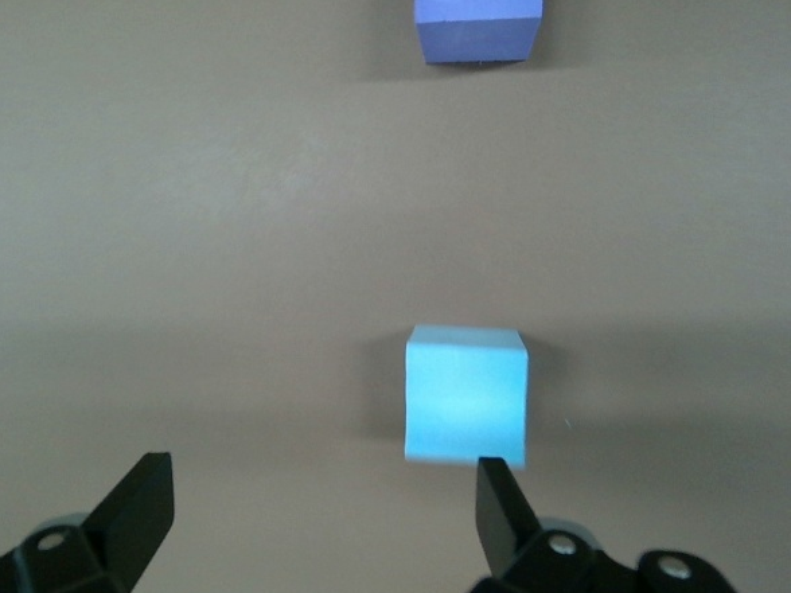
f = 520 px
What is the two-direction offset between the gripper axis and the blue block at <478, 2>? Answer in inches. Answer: The gripper should go 2.6 inches to the right and 7.1 inches up.
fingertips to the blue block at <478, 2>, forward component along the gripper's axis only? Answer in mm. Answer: That'd be 104 millimeters.
